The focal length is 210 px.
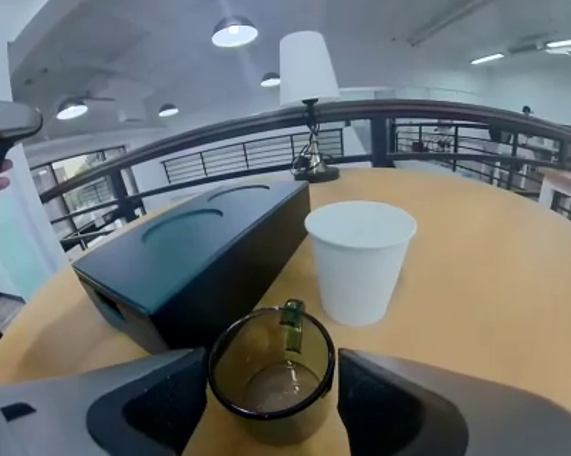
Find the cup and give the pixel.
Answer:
[273,388]

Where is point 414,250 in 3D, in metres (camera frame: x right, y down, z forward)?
(0.146, 0.024, 0.224)

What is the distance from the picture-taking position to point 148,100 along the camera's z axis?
3.912 meters

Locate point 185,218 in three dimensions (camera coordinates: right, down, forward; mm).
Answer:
(-105, -12, 212)

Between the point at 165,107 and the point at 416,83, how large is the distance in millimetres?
6276

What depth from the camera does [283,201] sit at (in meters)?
0.215

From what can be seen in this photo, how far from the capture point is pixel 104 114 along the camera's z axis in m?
3.269

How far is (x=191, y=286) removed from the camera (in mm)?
112

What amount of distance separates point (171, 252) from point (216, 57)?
5709mm

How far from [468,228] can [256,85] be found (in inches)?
228.40

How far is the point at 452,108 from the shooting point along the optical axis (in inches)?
28.73

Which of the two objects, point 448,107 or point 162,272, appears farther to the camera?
point 448,107

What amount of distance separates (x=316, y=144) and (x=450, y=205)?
0.359m

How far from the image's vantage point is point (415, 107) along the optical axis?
749mm

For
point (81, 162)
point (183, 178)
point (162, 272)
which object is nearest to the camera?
point (162, 272)

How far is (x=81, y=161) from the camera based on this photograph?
4.041m

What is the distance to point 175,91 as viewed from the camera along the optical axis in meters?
4.627

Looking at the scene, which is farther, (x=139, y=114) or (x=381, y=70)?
(x=381, y=70)
